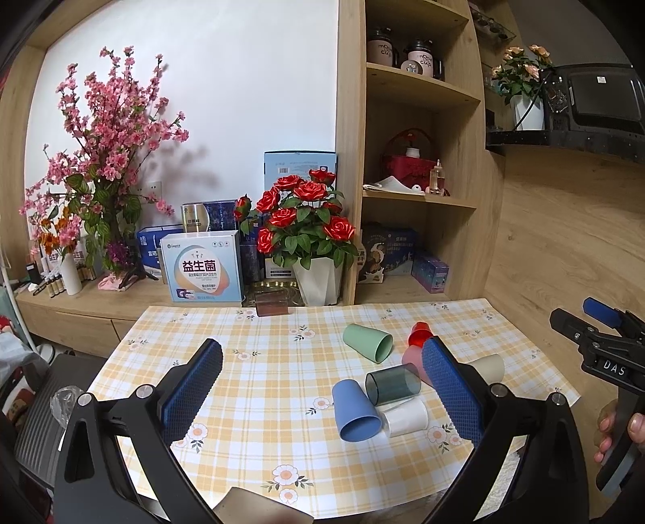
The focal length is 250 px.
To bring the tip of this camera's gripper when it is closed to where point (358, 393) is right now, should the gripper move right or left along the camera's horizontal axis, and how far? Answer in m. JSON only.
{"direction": "right", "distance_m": 0.064}

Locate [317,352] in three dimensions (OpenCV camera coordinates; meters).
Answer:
(-0.009, 0.203, 0.569)

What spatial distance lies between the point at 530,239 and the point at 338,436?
77.2cm

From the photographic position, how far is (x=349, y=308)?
76.0 centimetres

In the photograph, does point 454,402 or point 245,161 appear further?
point 245,161

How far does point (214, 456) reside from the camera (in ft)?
0.94

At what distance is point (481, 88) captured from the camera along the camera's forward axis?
53.6cm

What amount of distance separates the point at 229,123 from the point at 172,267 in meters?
0.62

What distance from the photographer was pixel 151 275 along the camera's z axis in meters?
0.95

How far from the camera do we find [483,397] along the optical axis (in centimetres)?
6.4

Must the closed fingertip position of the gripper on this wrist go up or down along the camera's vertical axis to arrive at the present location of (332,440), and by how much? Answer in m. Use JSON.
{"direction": "down", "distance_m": 0.258}

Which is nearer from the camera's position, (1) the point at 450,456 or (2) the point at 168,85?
(1) the point at 450,456

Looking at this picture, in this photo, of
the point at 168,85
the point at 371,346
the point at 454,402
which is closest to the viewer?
the point at 454,402

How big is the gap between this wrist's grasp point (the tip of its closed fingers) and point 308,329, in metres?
0.54

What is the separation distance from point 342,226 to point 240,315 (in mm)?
392

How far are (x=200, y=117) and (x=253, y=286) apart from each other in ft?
2.50

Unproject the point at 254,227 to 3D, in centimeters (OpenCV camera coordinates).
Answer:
(-25.2, -15.0, 90.7)

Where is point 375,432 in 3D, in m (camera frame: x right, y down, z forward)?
(0.092, 0.277, 0.341)

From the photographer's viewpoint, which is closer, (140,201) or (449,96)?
(449,96)

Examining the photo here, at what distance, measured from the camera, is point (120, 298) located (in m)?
0.77

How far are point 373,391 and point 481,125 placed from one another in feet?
2.77

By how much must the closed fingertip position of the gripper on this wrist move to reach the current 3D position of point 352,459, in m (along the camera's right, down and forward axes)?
(0.051, 0.274, 0.176)

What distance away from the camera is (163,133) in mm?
666

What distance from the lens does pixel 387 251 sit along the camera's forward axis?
102.7 centimetres

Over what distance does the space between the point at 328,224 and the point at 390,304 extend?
36.2 centimetres

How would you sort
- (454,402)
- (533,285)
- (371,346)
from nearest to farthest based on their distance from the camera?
(454,402) → (371,346) → (533,285)

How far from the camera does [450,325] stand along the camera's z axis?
2.189ft
